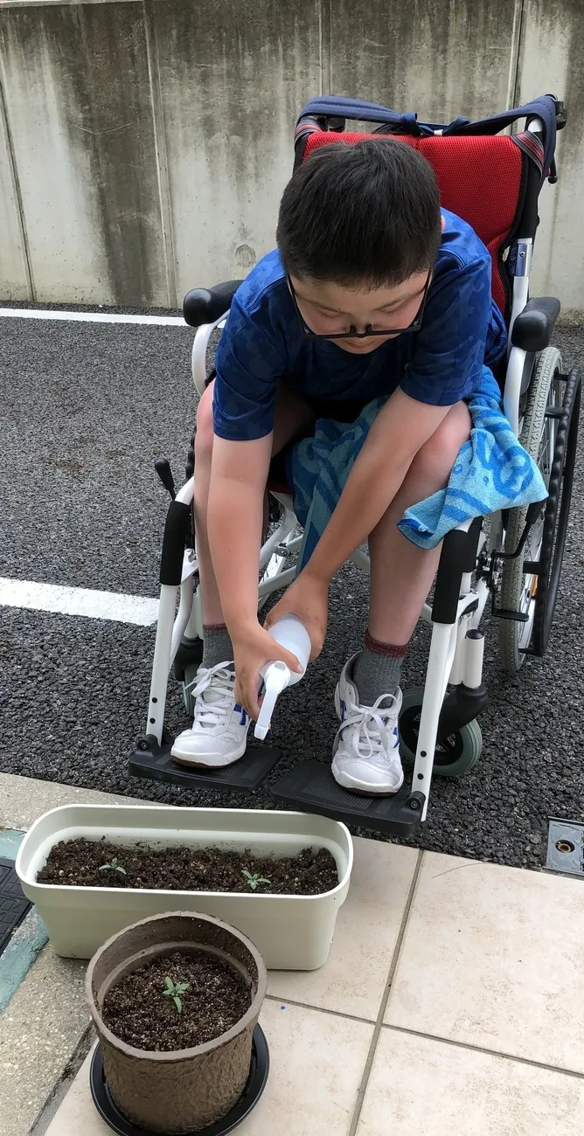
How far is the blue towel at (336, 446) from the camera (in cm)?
122.1
